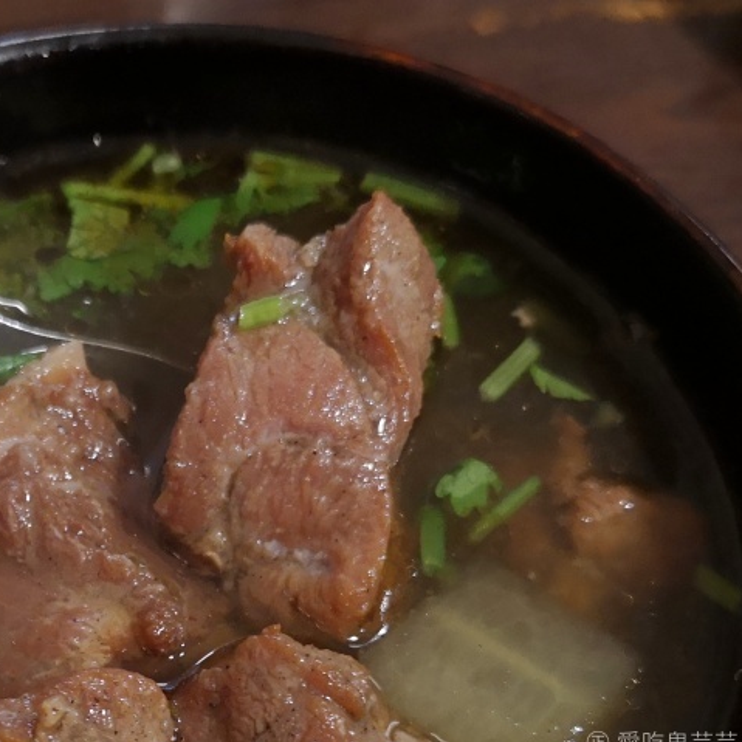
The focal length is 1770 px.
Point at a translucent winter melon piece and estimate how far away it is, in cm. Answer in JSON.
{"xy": [504, 679], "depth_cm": 21.0}
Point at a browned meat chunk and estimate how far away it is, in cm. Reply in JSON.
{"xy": [307, 420], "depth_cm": 22.2}
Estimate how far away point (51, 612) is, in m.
0.211
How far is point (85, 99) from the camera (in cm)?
25.5
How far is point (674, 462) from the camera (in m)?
0.229
